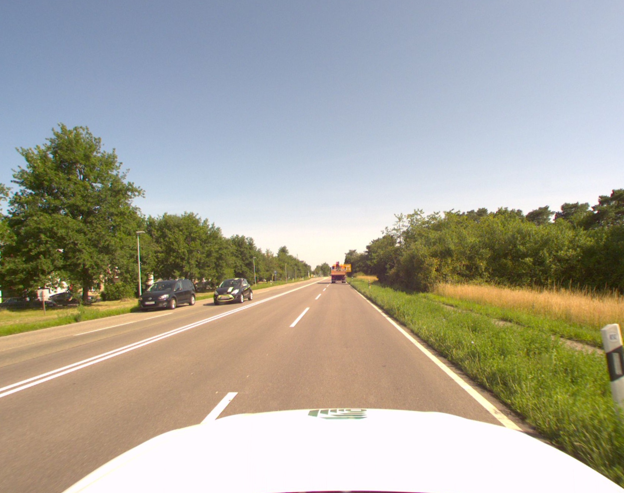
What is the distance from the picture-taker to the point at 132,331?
10970mm

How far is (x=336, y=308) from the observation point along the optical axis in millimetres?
15970

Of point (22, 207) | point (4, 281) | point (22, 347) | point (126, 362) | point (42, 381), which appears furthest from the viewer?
point (4, 281)

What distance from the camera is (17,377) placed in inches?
230

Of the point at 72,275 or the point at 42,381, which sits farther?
the point at 72,275

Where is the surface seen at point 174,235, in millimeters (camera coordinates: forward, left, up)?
(48731, 17922, 1265)

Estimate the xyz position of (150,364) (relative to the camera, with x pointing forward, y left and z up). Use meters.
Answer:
(6.37, 2.82, -2.06)

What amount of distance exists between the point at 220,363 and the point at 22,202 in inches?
1117

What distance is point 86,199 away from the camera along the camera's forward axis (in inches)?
1128

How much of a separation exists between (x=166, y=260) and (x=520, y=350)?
147 ft

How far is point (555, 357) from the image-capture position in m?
4.15

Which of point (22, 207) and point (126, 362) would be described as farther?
point (22, 207)

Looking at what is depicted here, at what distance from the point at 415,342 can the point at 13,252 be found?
35.0 meters

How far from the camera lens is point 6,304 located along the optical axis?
1075 inches

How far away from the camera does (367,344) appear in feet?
24.8

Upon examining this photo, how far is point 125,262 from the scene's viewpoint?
2863 centimetres

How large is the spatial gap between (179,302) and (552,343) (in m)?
18.2

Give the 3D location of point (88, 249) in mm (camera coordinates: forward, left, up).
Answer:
(26470, 15704, -303)

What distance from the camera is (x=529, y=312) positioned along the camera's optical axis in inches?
429

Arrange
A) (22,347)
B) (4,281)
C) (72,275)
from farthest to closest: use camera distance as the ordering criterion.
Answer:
(4,281) → (72,275) → (22,347)

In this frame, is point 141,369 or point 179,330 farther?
point 179,330

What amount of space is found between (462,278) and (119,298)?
39.2 meters

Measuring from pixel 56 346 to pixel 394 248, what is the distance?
44.1 m
